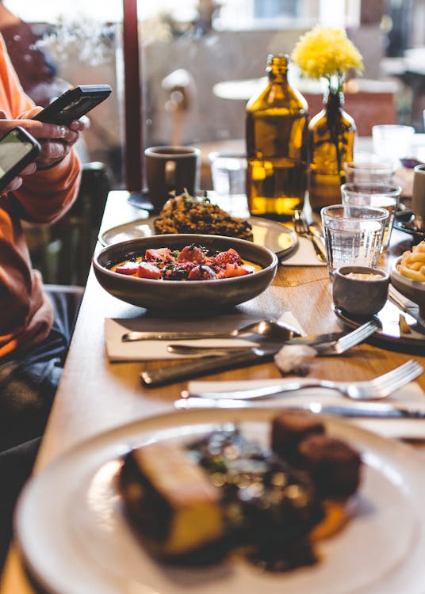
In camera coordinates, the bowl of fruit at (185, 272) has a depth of 1.089m.
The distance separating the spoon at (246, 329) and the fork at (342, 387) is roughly 0.156m.
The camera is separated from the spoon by 1.035m.
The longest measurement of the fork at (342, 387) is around 0.209m.
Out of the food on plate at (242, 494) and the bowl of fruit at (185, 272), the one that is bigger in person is the bowl of fruit.
